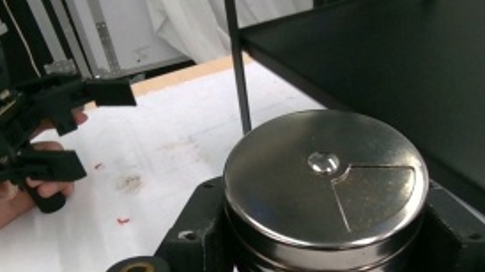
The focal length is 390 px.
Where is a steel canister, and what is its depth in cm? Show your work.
Pixel: (328, 175)
Edge pixels: (238, 251), (408, 251)
Size in the image = 408 - 238 = 170 px
True size: about 3.3 cm
Depth = focal length * true size / size in the image = 390 * 3.3 / 170 = 7.6 cm
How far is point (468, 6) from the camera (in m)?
0.305
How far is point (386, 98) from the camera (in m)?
0.205
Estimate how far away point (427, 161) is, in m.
0.170
